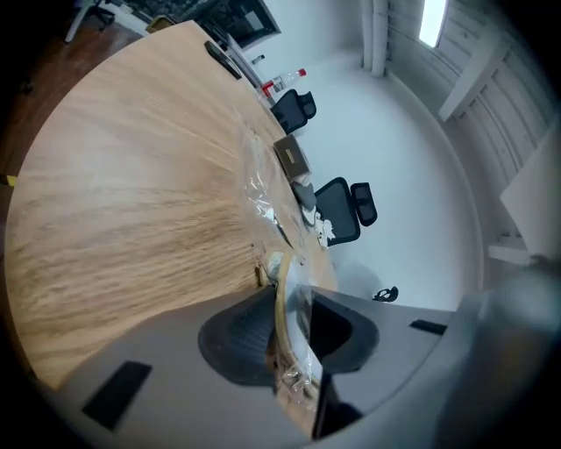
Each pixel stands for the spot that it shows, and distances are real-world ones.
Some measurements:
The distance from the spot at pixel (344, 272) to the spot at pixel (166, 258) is 163.0 cm.
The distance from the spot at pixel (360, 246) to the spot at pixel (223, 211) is 154.6 cm.
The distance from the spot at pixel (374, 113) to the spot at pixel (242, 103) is 194.1 cm.
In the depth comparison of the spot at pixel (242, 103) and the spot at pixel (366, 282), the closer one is the spot at pixel (242, 103).
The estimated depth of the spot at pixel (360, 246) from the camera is 132.8 cm.
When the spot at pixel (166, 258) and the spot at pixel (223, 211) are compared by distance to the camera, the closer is the spot at pixel (166, 258).
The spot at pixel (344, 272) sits 139.0 cm from the camera.
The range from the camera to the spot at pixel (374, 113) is 119.1 cm.
